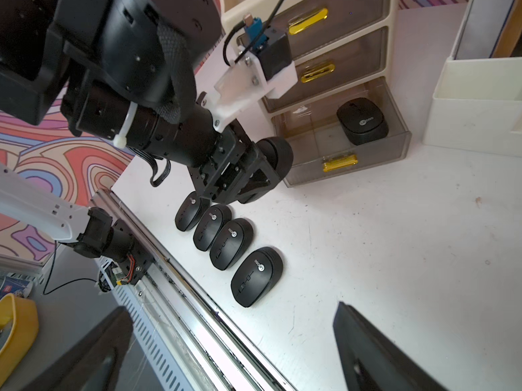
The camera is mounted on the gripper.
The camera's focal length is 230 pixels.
Please tell me the depth of the drawer near (377, 157) as seen from the camera. [inches] About 14.1 inches
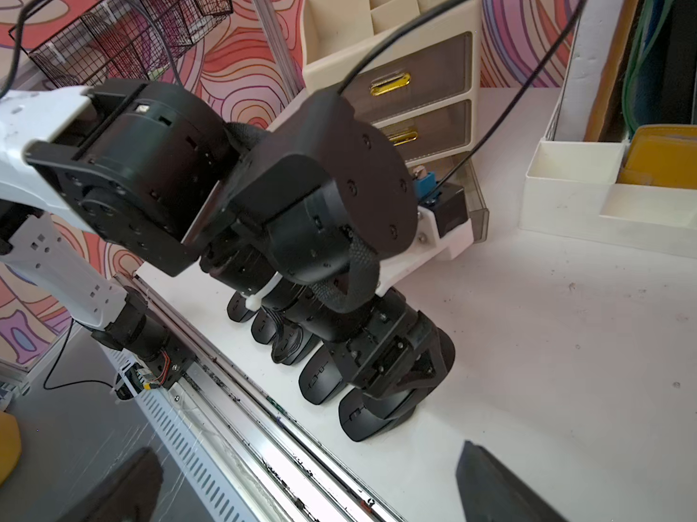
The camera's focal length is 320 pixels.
Please tell me the depth of the metal rail near (267, 442) as seen from the camera. [inches] About 17.1 inches
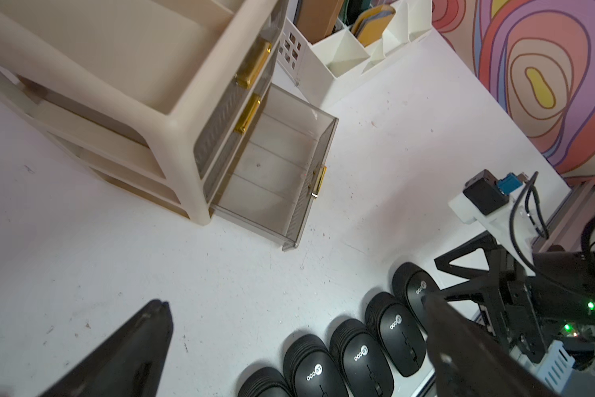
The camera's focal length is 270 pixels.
Please tell me the depth of the smoky-grey drawer near (274, 169) as seen from the camera. [inches] About 16.4 inches
